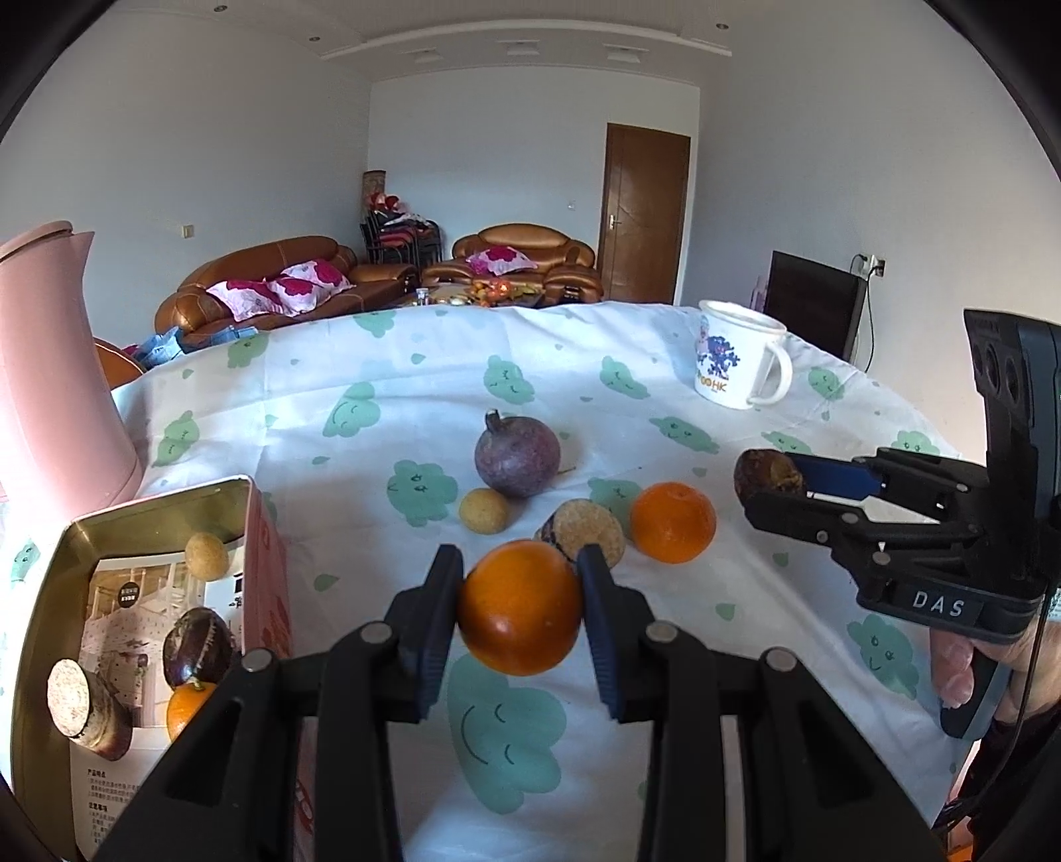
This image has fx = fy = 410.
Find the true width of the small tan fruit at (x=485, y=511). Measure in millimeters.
28 mm
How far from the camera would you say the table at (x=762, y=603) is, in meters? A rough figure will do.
0.18 m
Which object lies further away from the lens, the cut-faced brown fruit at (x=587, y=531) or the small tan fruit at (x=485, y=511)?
the small tan fruit
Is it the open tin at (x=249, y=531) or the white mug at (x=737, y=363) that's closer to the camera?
the open tin
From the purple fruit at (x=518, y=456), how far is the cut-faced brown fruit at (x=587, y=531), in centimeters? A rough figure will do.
7 cm
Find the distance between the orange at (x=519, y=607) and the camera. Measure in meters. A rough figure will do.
0.09 m
